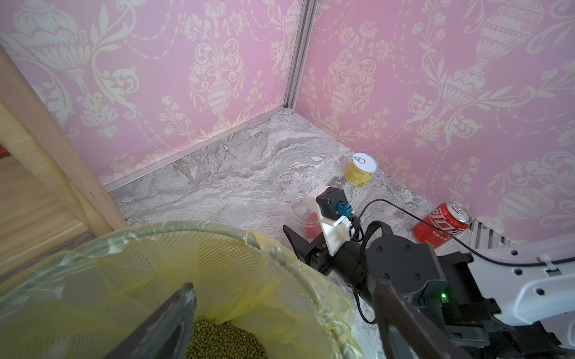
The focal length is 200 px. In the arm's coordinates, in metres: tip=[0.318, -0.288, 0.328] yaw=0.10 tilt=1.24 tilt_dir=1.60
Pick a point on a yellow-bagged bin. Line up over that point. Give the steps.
Yellow-bagged bin: at (76, 303)
Where the gripper would land: (250, 352)
Offset right in the picture ≈ -0.127 m
Offset up in the picture ≈ 0.006 m
Picture right, in the arm's axes = (cos(yaw), sin(yaw)) = (cos(0.10), sin(0.10)) = (0.995, 0.100)
Picture up, in the arm's axes = (-sin(yaw), cos(yaw)) = (-0.100, 0.995)
Move = offset right × picture right + offset up × picture up = -0.127 × (0.995, 0.100) + 0.006 × (-0.100, 0.995) = (-0.127, -0.007) m
Goal = tip + move = (0.318, -0.288) + (-0.127, -0.007) = (0.191, -0.295) m
Length of the move = √((-0.127)² + (-0.007)²) = 0.127 m
Lined up to begin with (within 0.02 m)? 0.127 ≥ 0.02, so no
